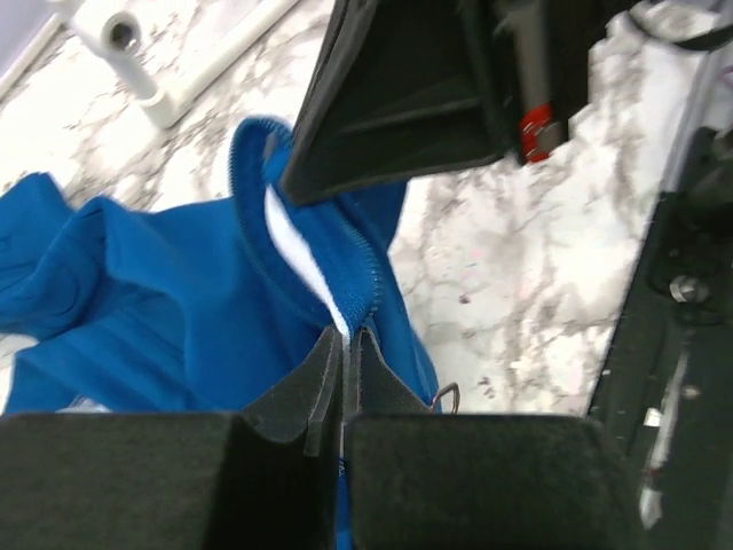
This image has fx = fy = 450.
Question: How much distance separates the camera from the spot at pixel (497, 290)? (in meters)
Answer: 0.440 metres

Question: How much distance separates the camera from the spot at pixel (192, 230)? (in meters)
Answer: 0.364 metres

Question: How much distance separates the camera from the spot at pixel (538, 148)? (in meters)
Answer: 0.135 metres

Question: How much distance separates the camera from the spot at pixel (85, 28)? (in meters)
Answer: 0.346 metres

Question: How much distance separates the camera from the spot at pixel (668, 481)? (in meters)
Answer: 0.386 metres

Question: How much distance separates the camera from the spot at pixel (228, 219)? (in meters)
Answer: 0.377 metres

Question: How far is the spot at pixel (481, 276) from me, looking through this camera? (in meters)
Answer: 0.444 metres

